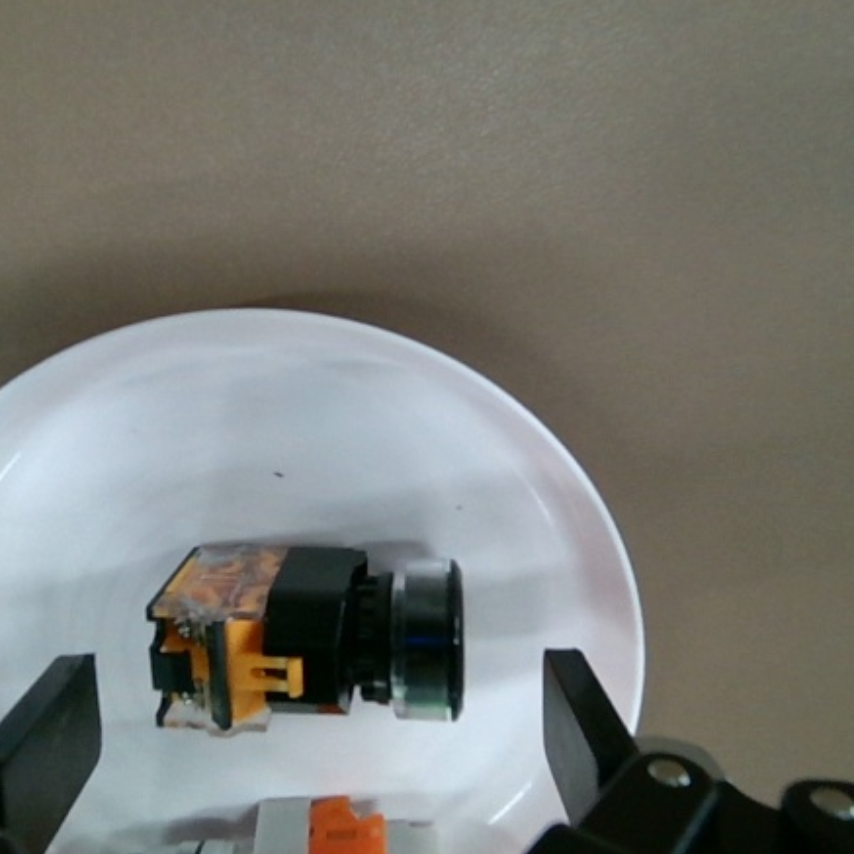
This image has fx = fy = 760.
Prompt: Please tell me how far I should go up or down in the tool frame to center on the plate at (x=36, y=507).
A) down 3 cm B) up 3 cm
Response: B) up 3 cm

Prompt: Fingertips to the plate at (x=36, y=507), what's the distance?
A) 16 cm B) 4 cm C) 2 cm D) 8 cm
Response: D) 8 cm

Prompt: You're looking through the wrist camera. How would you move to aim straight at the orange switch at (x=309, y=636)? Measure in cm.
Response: Left 0 cm, up 1 cm.

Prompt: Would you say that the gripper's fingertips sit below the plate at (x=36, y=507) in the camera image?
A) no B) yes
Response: B) yes

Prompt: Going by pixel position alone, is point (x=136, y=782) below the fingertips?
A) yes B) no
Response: A) yes

